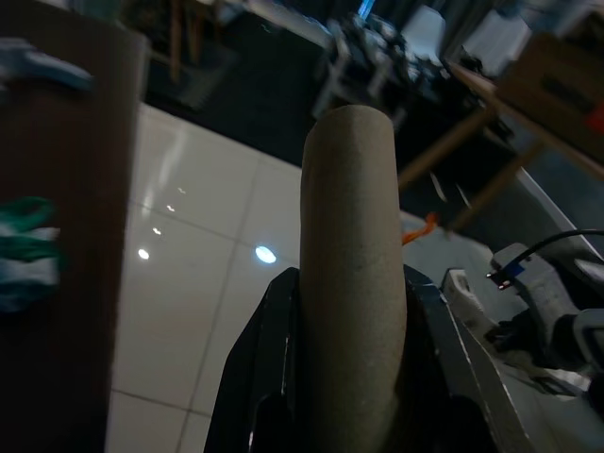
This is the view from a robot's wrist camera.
How much distance separates the camera from pixel (559, 329), in cm? Round it.
34 cm
Estimate how far from the lens the brown cardboard tube near (351, 275) is. Measure in cm. Round it.
8 cm
Nearer to camera: pixel (227, 399), or pixel (541, 301)?
pixel (227, 399)
So how far away from us is pixel (354, 355) in this picture, in cm? Round it.
7 cm
What's the camera's distance to pixel (384, 337), in cm? Round it.
7 cm
What's the depth of pixel (377, 311) in this frame, in cm? Round it.
7 cm
Distance of pixel (339, 208) from the lens, in cm? Round it.
8 cm
